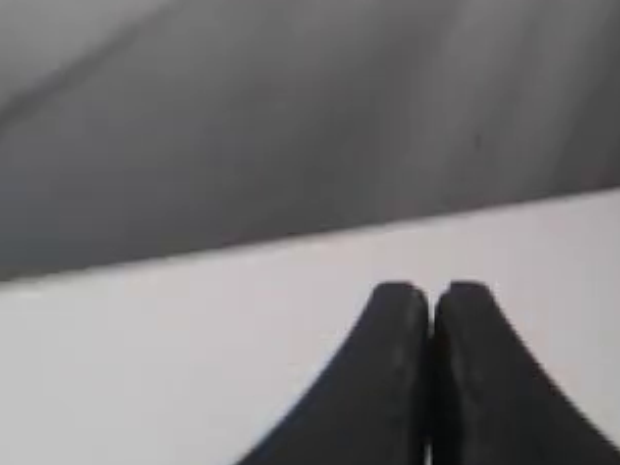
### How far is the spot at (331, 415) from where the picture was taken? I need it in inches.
Roughly 3.4 inches.

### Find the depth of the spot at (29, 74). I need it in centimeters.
Roughly 95.4 centimeters.

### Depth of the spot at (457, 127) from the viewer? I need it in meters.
Roughly 1.007 meters.

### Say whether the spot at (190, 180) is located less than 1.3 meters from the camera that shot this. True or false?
True.

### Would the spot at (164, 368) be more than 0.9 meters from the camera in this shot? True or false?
False.

